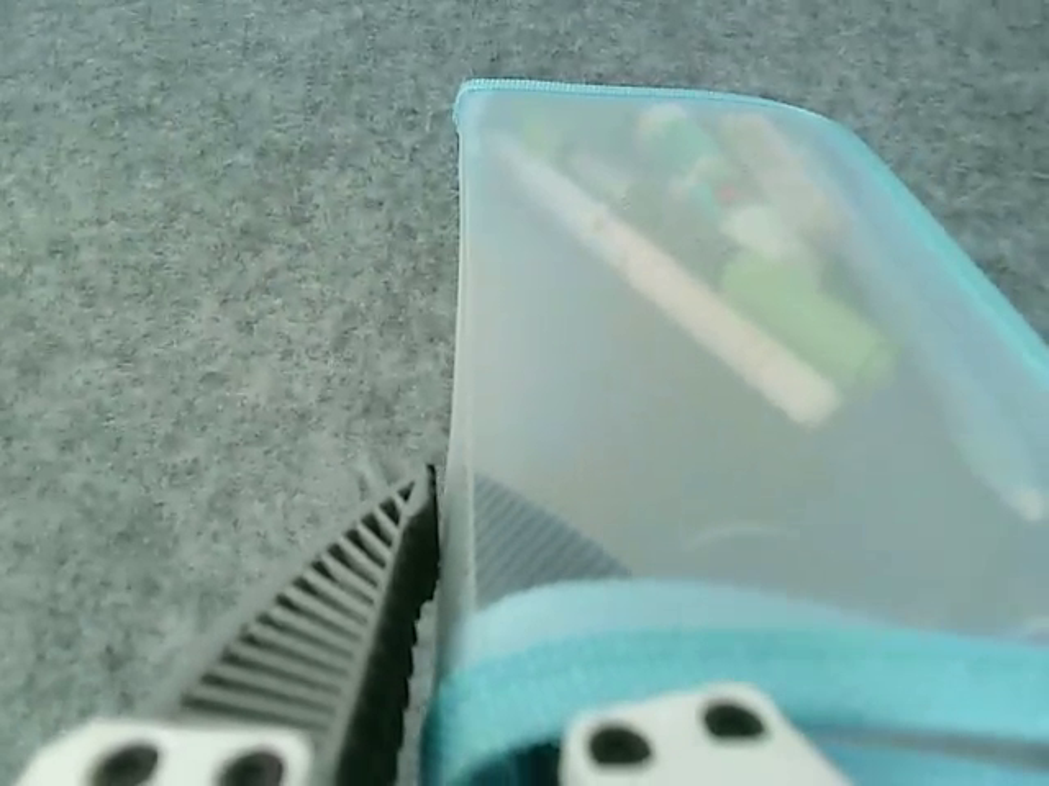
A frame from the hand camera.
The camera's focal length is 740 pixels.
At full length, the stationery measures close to 4.3 in.
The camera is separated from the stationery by 7.2 in.
